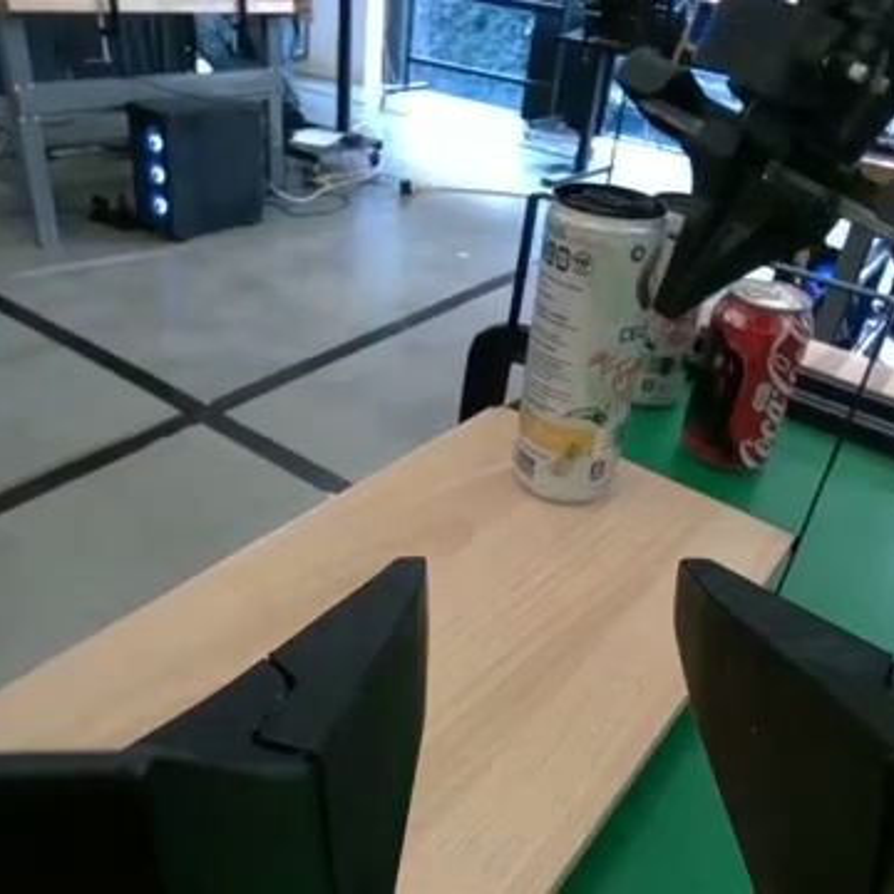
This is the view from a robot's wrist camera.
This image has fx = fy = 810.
How far across, left or right, is the white can from the jaws?
Options: 1.4 inches to the right | 1.4 inches to the left
Answer: 1.4 inches to the right
what's the forward distance to the white can from the fingertips along the gripper's axis
Options: 5.8 inches | 25.7 inches | 12.2 inches | 2.8 inches
Answer: 12.2 inches
